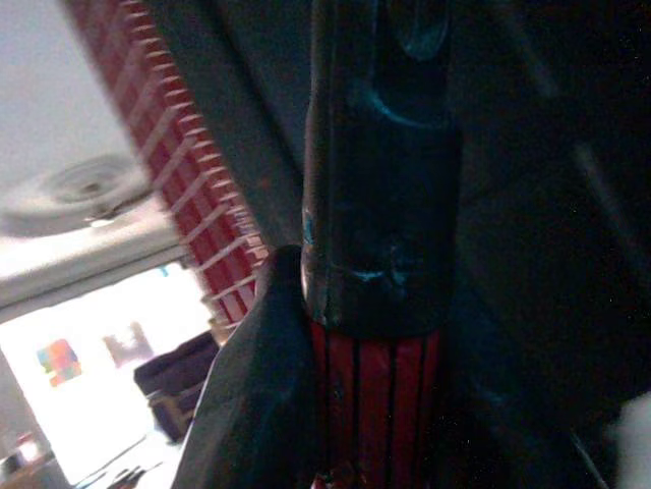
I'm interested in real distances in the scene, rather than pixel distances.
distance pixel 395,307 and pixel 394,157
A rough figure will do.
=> It comes to 2cm.
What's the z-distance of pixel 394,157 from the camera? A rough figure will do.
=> Looks like 5cm.
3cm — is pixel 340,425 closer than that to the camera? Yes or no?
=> no
